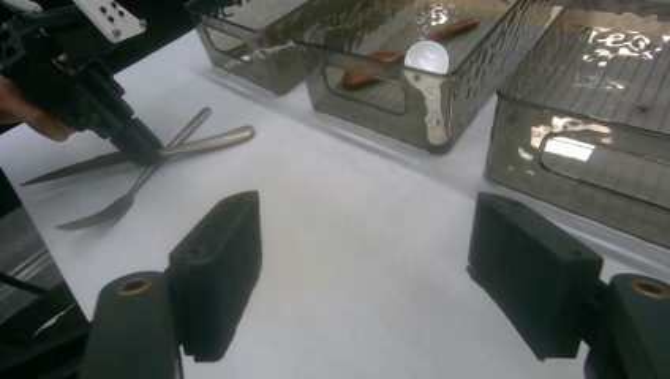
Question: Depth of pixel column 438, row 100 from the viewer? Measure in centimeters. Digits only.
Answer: 24.6

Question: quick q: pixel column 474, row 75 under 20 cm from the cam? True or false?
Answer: false

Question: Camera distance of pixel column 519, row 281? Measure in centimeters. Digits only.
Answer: 7.9

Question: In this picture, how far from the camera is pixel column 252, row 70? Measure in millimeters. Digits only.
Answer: 387

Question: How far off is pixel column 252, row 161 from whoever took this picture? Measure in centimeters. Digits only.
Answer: 32.5

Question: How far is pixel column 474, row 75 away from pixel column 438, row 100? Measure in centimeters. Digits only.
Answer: 4.1

